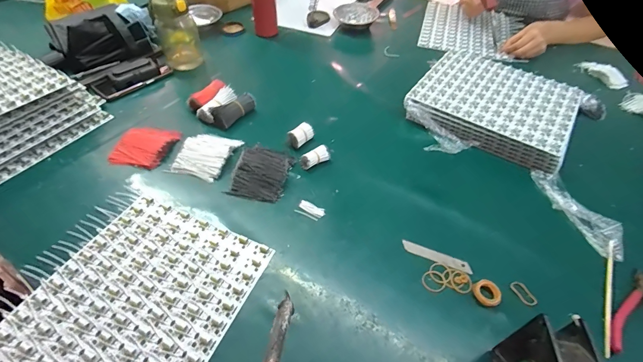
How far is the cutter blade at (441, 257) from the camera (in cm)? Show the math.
Edges: (403, 245), (472, 270)
Real size ≈ 10.9 cm
Size in the image = √((472 − 403)² + (270 − 245)²) = 73 px
Focal length ≈ 330 px
Depth = focal length × real size / size in the image = 330 × 10.9 / 73 = 49.3 cm
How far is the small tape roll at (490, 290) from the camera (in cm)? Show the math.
Edges: (472, 292), (501, 293)
Real size ≈ 3.8 cm
Size in the image = √((501 − 472)² + (293 − 292)²) = 29 px
Depth = focal length × real size / size in the image = 330 × 3.8 / 29 = 43.2 cm
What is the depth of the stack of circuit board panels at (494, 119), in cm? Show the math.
Edges: (404, 95), (567, 149)
Real size ≈ 36.1 cm
Size in the image = √((567 − 404)² + (149 − 95)²) = 172 px
Depth = focal length × real size / size in the image = 330 × 36.1 / 172 = 69.3 cm
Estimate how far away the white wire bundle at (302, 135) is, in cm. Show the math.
Edges: (289, 142), (312, 127)
Real size ≈ 5.4 cm
Size in the image = √((312 − 289)² + (142 − 127)²) = 27 px
Depth = focal length × real size / size in the image = 330 × 5.4 / 27 = 66.0 cm
